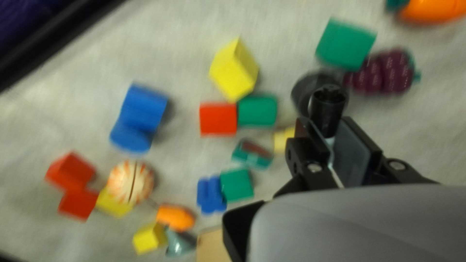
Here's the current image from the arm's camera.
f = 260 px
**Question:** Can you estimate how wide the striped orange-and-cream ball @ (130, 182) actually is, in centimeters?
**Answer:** 5.3

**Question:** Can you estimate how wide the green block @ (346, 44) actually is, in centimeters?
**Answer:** 4.6

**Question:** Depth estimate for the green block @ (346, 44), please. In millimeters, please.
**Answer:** 239

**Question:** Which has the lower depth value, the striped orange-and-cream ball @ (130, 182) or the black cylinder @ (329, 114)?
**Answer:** black cylinder

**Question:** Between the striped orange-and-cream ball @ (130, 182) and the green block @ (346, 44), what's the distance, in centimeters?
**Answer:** 27.3

